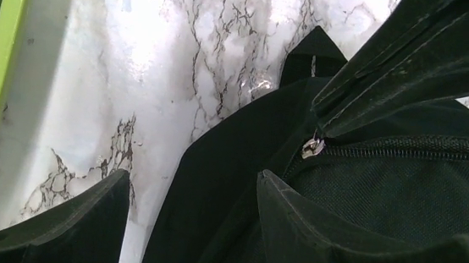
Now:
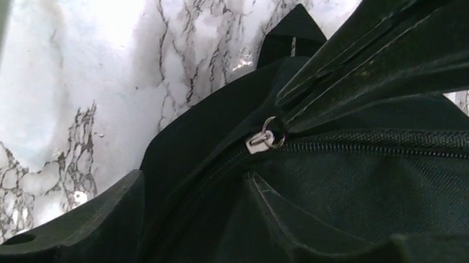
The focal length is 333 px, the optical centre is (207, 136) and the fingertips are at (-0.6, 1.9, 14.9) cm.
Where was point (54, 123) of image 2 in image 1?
[99, 133]
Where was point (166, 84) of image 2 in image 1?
[198, 98]
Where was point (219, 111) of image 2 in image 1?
[248, 120]
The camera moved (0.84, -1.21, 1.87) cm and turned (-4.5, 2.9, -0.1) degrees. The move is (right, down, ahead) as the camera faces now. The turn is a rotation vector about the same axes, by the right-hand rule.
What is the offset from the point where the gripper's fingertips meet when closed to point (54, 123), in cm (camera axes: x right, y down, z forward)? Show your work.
In image 1: (99, 133)
Lens distortion: small
With the camera's turn undone = (99, 133) rotated by (4.5, -2.9, 0.1) degrees = (80, 106)
Parallax in x = 80 - 54 = 26 px
Pixels from centre = 80 - 207 = -127 px
Depth = (focal length * move right - pixels from centre * move ahead) / parallax = (333 * 0.84 - (-127) * 1.87) / 26 = (279.72 - (-237.49)) / 26 = 517.21 / 26 = 19.9 cm
Right of the camera = (x - centre x) * depth / focal length = (54 - 207) * 19.9 / 333 = -9.1 cm
Down from the camera = (y - centre y) * depth / focal length = (123 - 136) * 19.9 / 333 = -0.8 cm
From the fingertips = (right, down, depth) - fingertips = (-9.1, -0.8, 19.9) - (-0.6, 1.9, 14.9) = (-8.5, -2.7, 5.0) cm
Between the fingers? no
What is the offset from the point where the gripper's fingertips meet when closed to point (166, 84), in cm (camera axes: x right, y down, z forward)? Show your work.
In image 1: (198, 98)
Lens distortion: small
With the camera's turn undone = (198, 98) rotated by (4.5, -2.9, 0.1) degrees = (181, 71)
Parallax in x = 181 - 166 = 15 px
Pixels from centre = 181 - 207 = -26 px
Depth = (focal length * move right - pixels from centre * move ahead) / parallax = (333 * 0.84 - (-26) * 1.87) / 15 = (279.72 - (-48.62)) / 15 = 328.34 / 15 = 21.9 cm
Right of the camera = (x - centre x) * depth / focal length = (166 - 207) * 21.9 / 333 = -2.7 cm
Down from the camera = (y - centre y) * depth / focal length = (84 - 136) * 21.9 / 333 = -3.4 cm
From the fingertips = (right, down, depth) - fingertips = (-2.7, -3.4, 21.9) - (-0.6, 1.9, 14.9) = (-2.1, -5.3, 7.0) cm
Between the fingers? no
